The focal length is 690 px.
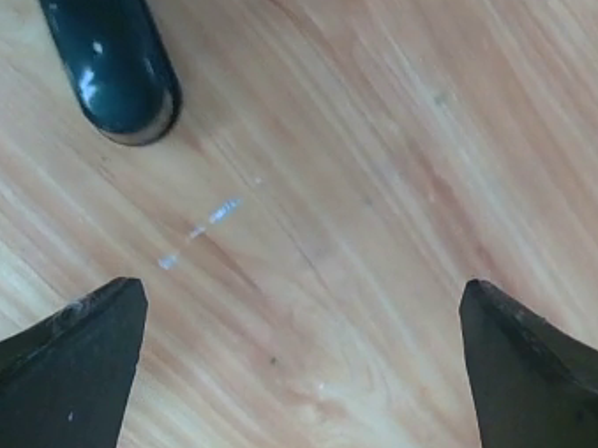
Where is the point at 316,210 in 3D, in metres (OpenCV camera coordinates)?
(0.008, -0.006, 0.296)

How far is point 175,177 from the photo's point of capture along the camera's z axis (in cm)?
28.3

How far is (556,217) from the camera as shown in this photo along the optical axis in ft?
1.034

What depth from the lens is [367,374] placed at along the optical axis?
12.47 inches

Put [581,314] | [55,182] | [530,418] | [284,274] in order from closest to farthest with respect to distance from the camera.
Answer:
[530,418]
[55,182]
[284,274]
[581,314]

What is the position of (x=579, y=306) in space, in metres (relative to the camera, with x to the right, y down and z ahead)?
(0.136, 0.040, 0.327)

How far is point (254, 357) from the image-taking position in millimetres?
306

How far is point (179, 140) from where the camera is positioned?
28.0cm

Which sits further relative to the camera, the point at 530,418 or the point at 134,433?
the point at 134,433

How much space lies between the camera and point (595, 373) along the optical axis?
0.092 m

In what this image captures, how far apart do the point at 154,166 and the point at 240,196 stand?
0.037 m

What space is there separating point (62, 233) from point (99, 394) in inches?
6.67

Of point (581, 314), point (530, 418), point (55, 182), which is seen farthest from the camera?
point (581, 314)

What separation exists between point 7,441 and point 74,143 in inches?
7.90

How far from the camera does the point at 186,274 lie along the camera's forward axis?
293 mm

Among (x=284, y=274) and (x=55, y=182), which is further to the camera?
(x=284, y=274)

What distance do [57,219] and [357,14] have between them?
0.147 meters

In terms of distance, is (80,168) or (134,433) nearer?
(80,168)

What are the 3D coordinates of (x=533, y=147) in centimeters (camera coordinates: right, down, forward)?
(10.6, -3.5, 30.6)

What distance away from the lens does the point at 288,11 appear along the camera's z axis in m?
0.276

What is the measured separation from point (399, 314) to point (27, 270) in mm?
160

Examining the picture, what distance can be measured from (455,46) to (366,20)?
0.041 metres

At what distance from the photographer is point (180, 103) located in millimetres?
276
